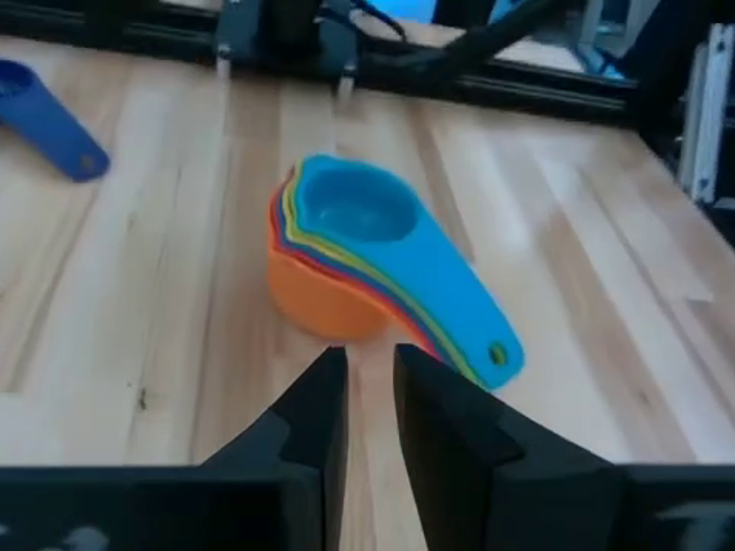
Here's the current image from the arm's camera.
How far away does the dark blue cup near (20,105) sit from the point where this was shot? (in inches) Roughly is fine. ~11 inches
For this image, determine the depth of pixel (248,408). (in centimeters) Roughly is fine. ~22 centimeters
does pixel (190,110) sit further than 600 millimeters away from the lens no
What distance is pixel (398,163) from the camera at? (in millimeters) ~385 millimeters
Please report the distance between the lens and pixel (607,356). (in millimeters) ~306 millimeters
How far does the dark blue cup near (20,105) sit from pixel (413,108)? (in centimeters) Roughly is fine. ~30 centimeters
